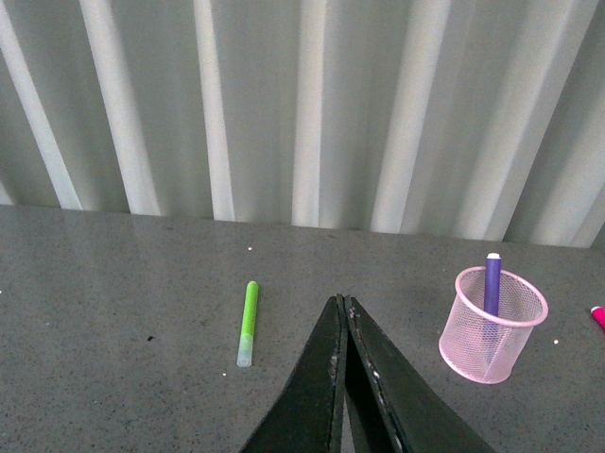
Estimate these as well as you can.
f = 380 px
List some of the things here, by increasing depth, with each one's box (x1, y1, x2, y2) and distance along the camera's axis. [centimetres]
- pink mesh cup: [439, 266, 548, 384]; 38.5 cm
- purple marker: [484, 253, 501, 316]; 40.8 cm
- green marker: [237, 281, 259, 367]; 42.0 cm
- pink marker: [591, 307, 605, 328]; 50.4 cm

